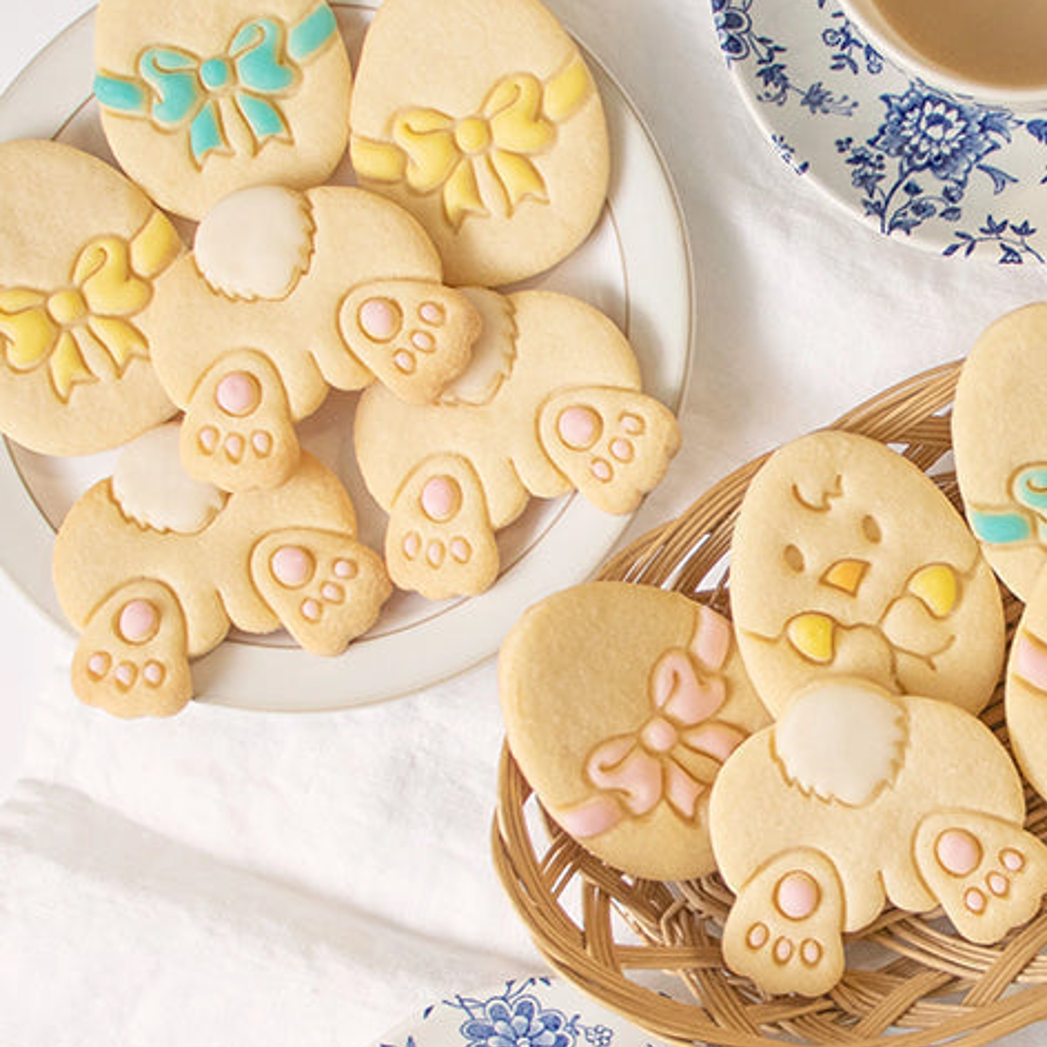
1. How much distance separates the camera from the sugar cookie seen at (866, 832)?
58.8 centimeters.
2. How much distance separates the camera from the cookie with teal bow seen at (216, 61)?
62.3 centimeters.
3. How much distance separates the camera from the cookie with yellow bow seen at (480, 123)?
62.2 centimeters.
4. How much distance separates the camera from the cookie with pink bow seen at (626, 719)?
59.1 centimeters.
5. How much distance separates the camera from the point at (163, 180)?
62.5 centimeters.
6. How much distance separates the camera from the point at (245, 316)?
61.8 centimeters.
